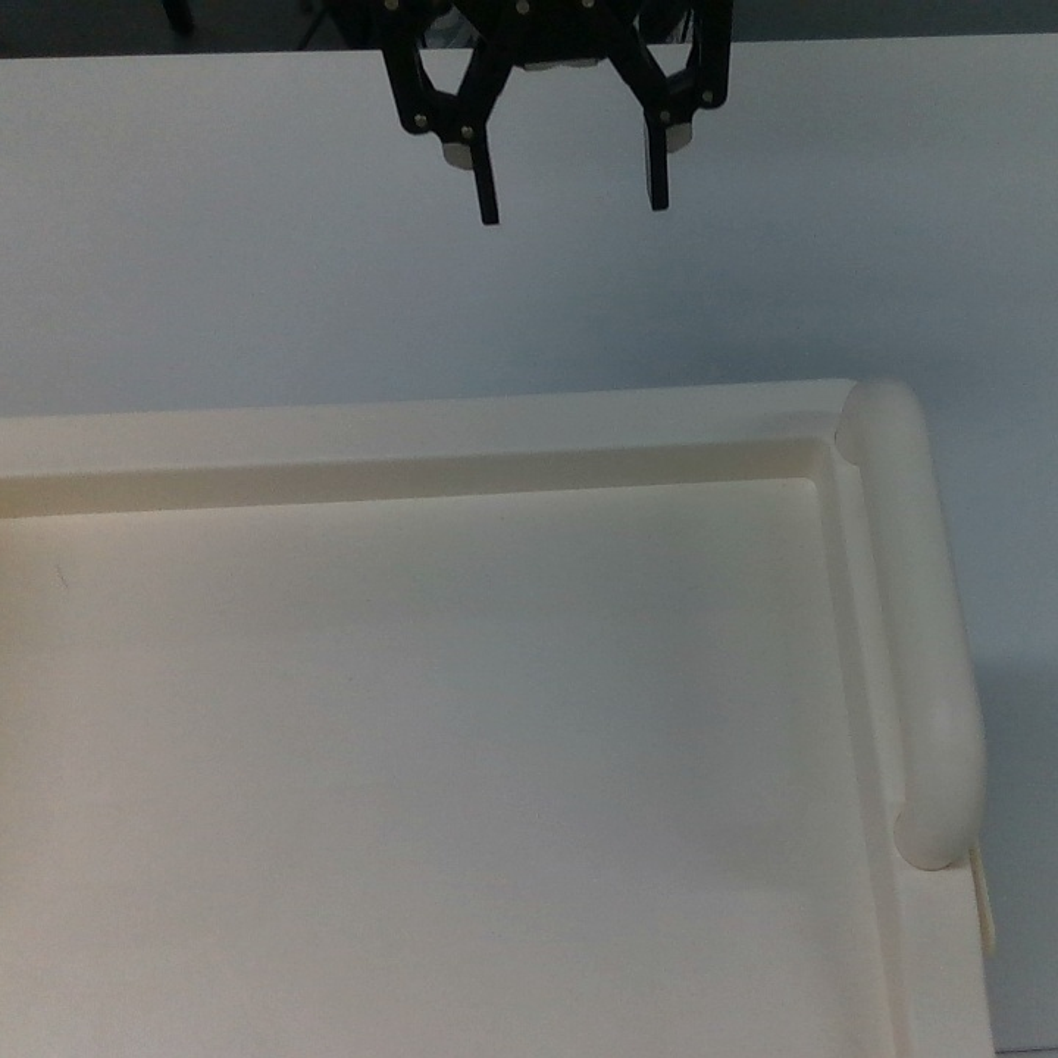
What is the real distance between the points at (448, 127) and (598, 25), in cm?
7.6
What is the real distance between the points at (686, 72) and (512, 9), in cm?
8.3
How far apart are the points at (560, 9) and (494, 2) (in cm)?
2.6
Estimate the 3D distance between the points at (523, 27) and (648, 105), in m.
0.062
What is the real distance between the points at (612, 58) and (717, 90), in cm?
4.8
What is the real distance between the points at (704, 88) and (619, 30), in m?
0.045
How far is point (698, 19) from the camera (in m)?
0.524
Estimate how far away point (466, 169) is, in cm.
56.2
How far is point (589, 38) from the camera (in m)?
0.525
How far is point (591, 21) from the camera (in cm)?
51.2
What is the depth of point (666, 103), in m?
0.546
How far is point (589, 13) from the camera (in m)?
0.511
